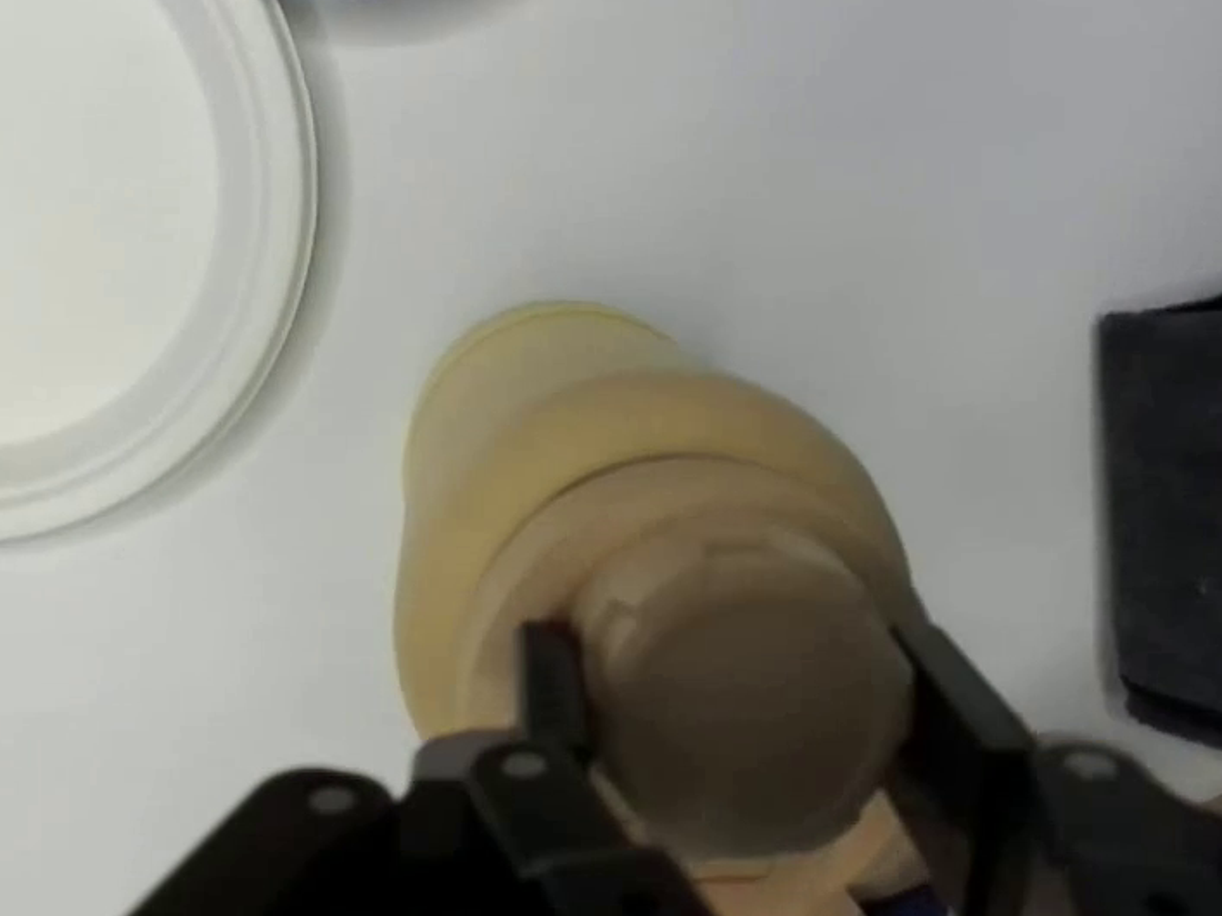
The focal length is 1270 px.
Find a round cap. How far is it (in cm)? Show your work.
Position in the image: (740, 652)
Opposite edges: (720, 518), (780, 853)
Apparent size = √((780 - 720)² + (853 - 518)²) = 340 px
Real size ≈ 4.3 cm
Distance from the camera = focal length × real size / apparent size = 1270 × 4.3 / 340 = 16.1 cm
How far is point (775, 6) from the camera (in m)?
0.37
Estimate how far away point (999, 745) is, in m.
0.13
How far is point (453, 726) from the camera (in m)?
0.18
